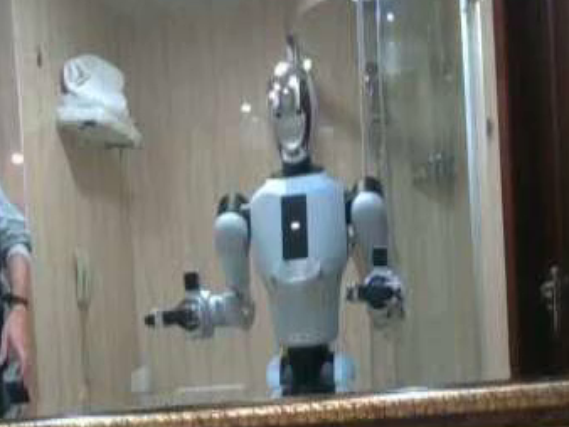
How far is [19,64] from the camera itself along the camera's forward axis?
7.877 feet

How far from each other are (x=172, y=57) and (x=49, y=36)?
79.1cm

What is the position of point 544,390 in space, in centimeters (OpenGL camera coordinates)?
(32.5, -16.5, -64.6)

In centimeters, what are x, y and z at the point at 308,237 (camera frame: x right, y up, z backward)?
(7.3, -5.4, -154.7)

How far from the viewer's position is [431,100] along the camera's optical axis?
253.3cm

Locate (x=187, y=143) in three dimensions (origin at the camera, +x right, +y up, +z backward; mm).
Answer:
(-544, 291, -3247)

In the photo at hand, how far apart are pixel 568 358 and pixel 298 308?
82.1 centimetres

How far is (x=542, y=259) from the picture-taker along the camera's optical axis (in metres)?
1.721

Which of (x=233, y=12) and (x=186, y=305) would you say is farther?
(x=233, y=12)

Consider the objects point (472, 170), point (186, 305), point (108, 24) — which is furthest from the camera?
point (108, 24)

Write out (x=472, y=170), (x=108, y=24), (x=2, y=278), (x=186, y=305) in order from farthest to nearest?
(x=108, y=24), (x=472, y=170), (x=2, y=278), (x=186, y=305)

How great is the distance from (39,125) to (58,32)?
397 mm

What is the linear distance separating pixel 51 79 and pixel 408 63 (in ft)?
5.316

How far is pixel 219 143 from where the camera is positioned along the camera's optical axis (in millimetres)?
3223

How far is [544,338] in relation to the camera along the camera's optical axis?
1704 mm

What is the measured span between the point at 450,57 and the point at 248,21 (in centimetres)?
127.5

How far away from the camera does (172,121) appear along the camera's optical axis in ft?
10.720

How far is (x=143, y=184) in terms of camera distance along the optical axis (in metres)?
3.252

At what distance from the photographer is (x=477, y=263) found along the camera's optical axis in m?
2.318

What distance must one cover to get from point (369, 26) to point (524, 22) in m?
0.891

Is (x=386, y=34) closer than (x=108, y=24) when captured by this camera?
Yes

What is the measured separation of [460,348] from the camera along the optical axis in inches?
97.39

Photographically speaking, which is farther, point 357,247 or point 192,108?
point 192,108
